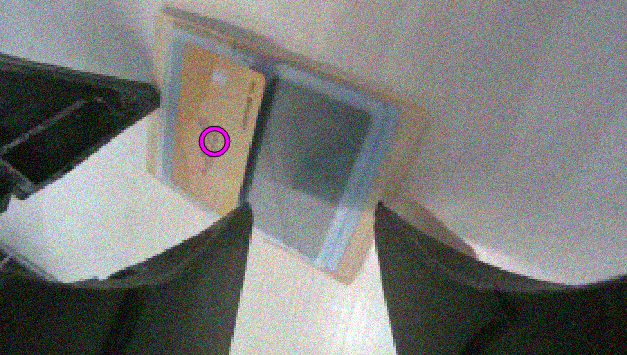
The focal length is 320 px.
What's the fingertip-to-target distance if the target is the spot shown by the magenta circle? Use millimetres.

71

